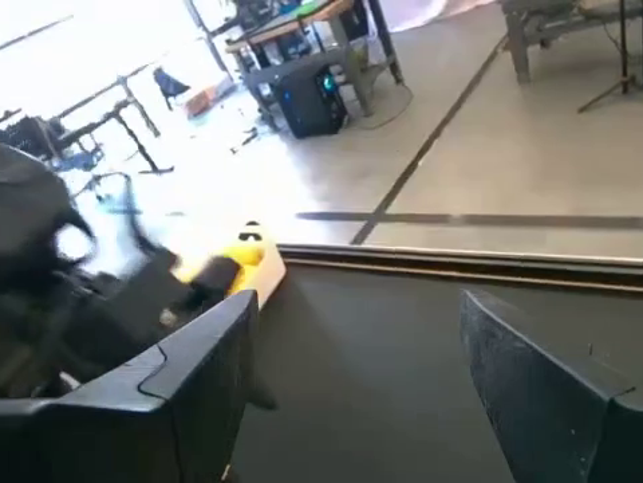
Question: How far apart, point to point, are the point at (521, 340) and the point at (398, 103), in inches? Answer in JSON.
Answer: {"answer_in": 156.2}

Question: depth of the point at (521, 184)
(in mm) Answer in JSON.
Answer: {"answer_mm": 2163}

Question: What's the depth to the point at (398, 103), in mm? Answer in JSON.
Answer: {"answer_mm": 3800}

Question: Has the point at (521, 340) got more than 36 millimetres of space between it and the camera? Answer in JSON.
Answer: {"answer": true}

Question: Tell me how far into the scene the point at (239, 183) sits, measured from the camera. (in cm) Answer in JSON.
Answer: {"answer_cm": 390.6}

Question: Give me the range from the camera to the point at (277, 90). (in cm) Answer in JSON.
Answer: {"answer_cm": 409.0}

